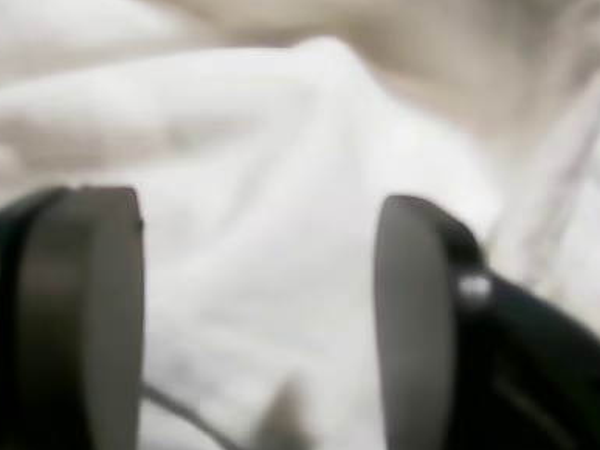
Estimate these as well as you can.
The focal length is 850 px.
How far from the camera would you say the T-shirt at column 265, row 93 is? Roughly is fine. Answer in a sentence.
I'd estimate 17 centimetres.

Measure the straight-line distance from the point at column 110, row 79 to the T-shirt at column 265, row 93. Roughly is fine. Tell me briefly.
Close to 3 centimetres.

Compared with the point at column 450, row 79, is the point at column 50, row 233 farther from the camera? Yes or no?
no

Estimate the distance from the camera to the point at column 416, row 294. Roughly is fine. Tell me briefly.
Looks like 10 centimetres.

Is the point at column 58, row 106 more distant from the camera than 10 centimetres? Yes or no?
yes

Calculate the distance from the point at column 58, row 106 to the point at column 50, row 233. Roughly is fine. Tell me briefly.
8 centimetres or so.

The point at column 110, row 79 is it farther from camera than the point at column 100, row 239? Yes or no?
yes

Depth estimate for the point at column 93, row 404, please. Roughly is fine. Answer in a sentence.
That's 9 centimetres.

